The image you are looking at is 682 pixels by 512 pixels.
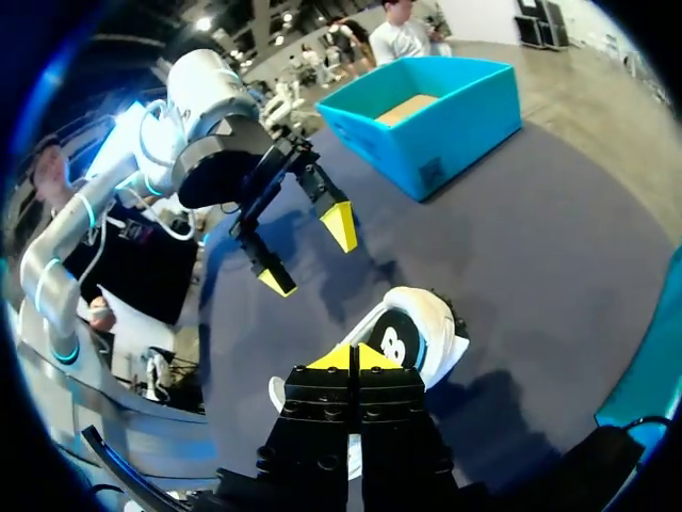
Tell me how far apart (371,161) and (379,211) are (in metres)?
0.13

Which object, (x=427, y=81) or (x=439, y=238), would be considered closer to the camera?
(x=439, y=238)

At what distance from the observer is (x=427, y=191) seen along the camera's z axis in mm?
331

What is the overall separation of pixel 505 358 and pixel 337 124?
1.700ft

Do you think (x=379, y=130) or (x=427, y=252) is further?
(x=427, y=252)

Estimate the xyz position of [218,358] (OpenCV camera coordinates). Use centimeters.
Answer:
(-31.4, 22.1, 41.0)

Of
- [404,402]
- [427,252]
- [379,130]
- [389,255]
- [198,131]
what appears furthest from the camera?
[389,255]

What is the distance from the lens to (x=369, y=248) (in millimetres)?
353

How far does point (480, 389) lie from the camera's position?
0.617 feet

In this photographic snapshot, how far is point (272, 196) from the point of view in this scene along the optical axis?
0.21m

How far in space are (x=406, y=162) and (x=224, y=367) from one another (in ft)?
1.71

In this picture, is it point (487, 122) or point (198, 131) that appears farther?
point (487, 122)

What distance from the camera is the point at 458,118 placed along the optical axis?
252mm

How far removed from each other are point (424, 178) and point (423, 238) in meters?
0.09

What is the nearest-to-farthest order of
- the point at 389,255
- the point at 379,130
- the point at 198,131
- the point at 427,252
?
the point at 198,131
the point at 379,130
the point at 427,252
the point at 389,255

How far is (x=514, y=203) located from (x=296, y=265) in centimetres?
38.9

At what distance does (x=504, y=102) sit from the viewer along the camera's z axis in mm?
249

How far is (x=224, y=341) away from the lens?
427mm

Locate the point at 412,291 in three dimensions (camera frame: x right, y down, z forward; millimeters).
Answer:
(44, 23, 169)

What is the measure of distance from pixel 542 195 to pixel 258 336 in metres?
0.54

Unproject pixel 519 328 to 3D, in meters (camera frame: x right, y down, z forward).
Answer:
(0.184, 0.074, 0.196)

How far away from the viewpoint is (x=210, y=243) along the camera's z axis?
0.74 metres

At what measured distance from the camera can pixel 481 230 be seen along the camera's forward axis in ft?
0.89
